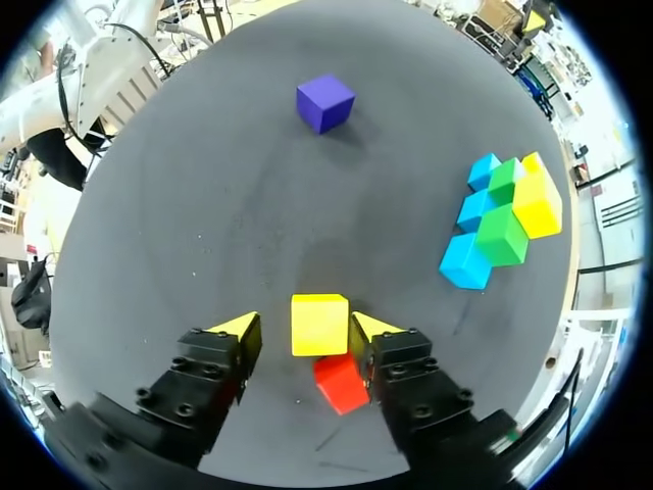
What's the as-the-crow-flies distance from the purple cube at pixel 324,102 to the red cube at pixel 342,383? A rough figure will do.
Just about 17 cm.
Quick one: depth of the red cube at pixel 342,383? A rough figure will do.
I'd estimate 10 cm.
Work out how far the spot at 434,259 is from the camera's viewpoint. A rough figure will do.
That's 14 cm.
